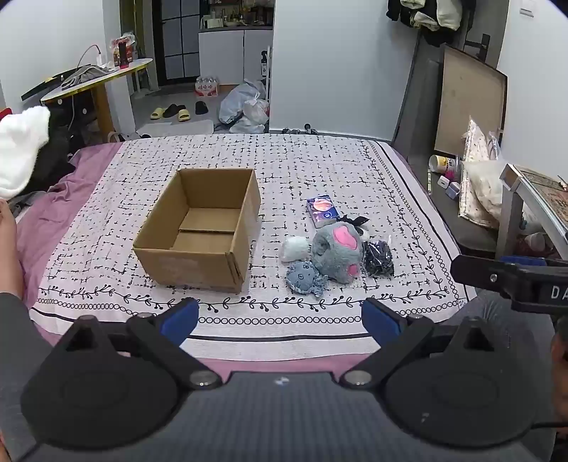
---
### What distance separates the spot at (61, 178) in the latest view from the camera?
656 millimeters

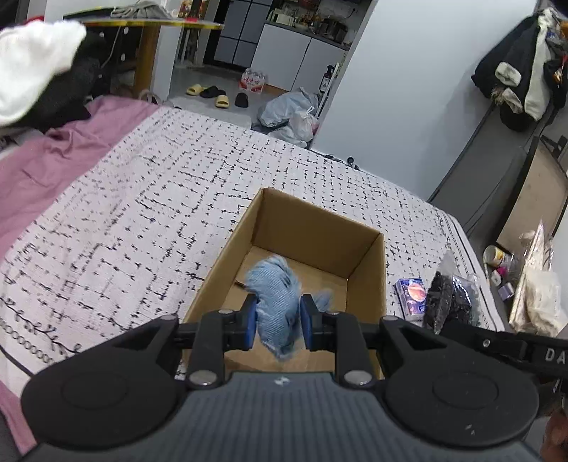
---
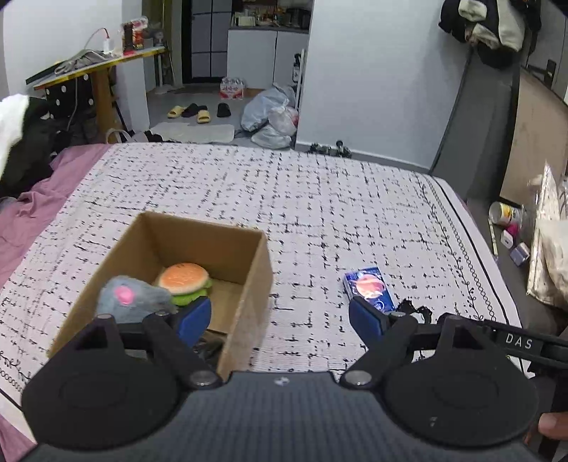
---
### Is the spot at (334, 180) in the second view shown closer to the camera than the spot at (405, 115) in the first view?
Yes

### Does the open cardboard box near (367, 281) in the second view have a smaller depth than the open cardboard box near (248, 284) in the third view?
No

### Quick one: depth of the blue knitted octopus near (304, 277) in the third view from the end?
424 millimeters

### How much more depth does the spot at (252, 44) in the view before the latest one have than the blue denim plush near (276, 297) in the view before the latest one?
2414 millimeters

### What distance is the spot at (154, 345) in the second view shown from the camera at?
71 millimeters

